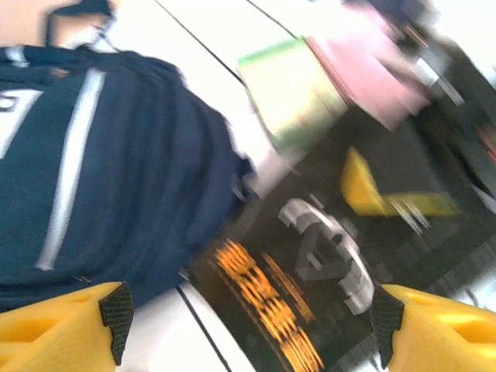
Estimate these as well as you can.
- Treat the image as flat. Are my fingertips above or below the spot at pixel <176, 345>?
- above
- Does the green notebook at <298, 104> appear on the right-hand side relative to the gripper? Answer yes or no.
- yes
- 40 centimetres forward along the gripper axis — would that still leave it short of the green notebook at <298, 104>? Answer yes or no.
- no
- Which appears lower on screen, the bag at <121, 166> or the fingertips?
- the fingertips
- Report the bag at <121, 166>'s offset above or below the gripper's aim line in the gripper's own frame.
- down 3.1 centimetres
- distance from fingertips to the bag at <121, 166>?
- 21.7 centimetres
